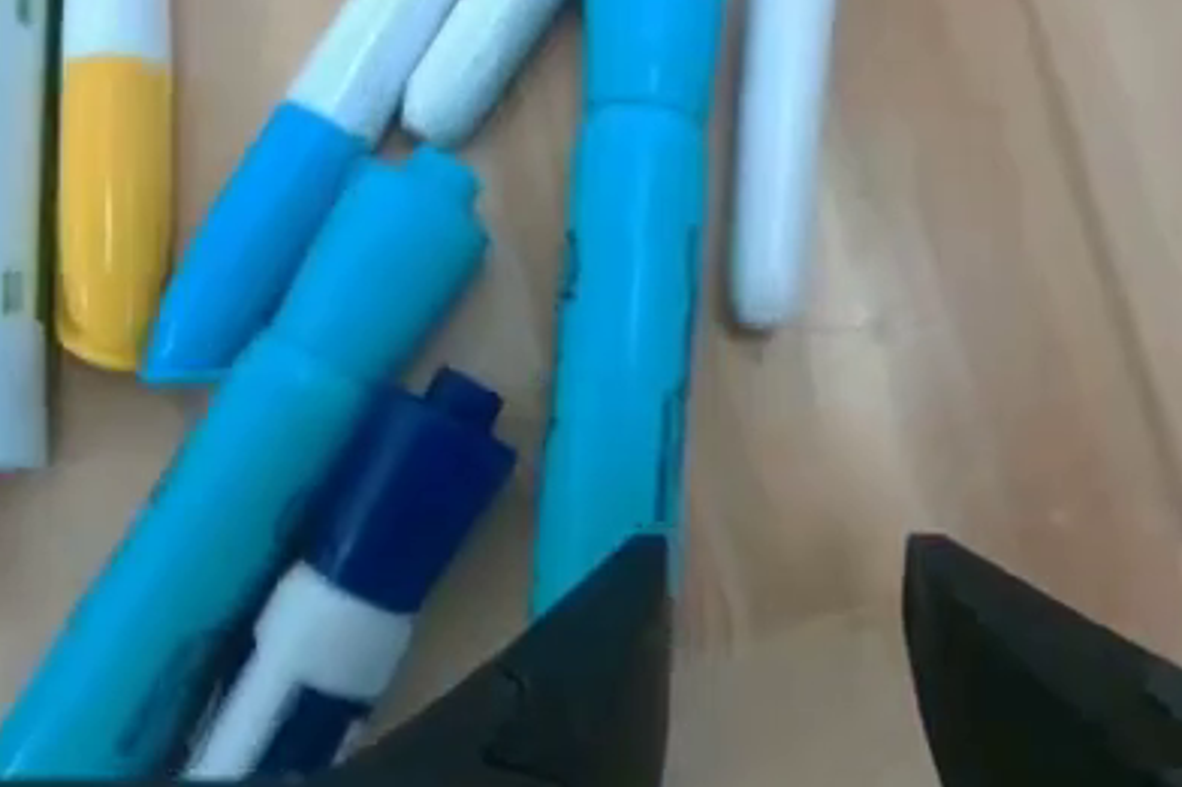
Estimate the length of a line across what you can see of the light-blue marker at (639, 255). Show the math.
Physical size ≈ 1.6 cm
Opposite edges: (570, 250), (699, 261)
Apparent size = √((699 − 570)² + (261 − 250)²) = 129 px
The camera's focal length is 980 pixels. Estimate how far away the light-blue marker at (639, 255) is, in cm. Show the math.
Depth = focal length × physical size ÷ apparent size = 980 × 1.6 ÷ 129 = 12.2 cm
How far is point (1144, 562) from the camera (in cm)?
13.4
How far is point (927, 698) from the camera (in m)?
0.10
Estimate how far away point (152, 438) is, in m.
0.13
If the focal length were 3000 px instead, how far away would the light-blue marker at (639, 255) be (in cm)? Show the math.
Depth = focal length × physical size ÷ apparent size = 3000 × 1.6 ÷ 129 = 37.2 cm
